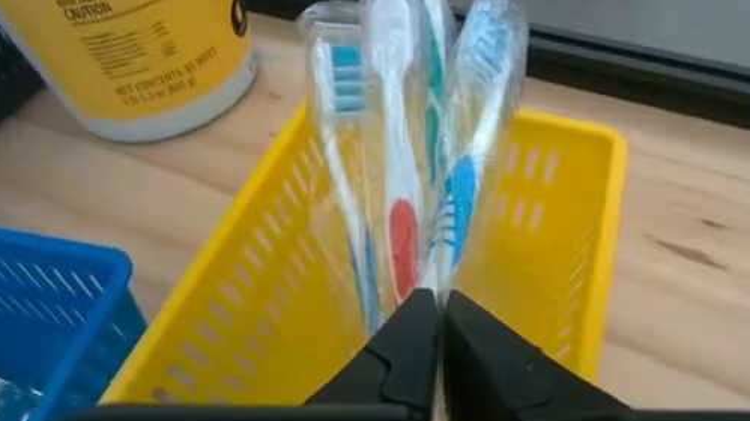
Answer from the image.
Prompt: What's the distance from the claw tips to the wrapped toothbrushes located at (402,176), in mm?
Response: About 49mm

